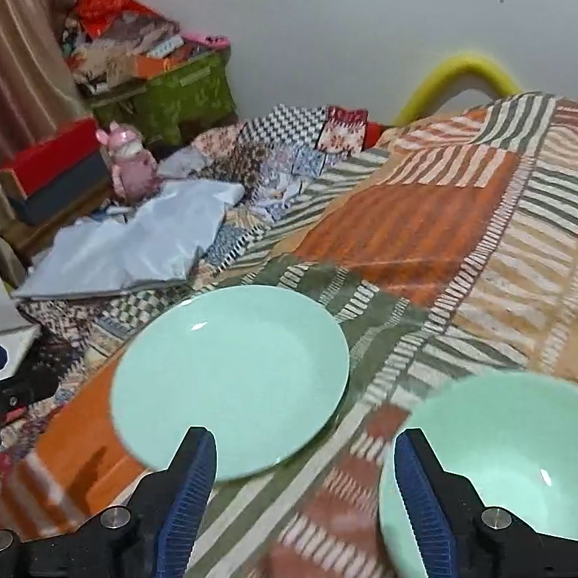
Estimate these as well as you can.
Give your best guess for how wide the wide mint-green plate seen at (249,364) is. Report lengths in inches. 7.2 in.
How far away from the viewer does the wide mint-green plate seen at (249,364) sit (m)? 0.319 m.
